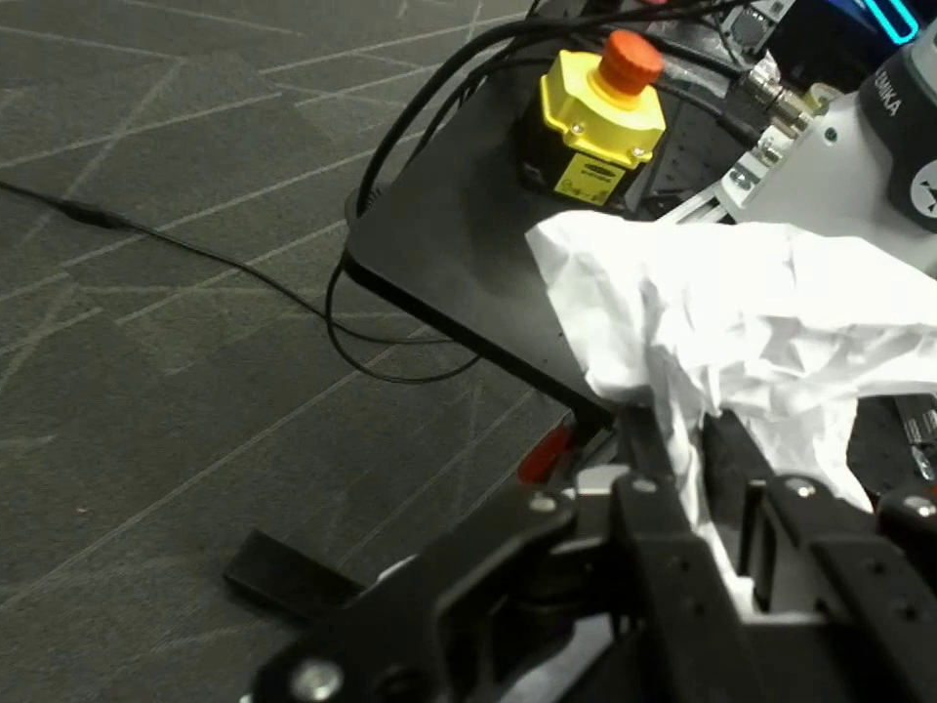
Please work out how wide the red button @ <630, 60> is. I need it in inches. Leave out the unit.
1.5
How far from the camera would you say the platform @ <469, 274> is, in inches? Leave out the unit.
16.4
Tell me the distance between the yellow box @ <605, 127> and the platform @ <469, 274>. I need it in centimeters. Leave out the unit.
13.4
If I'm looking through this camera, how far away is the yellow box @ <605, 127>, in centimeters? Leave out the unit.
45.5
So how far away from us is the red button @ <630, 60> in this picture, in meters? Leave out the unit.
0.437
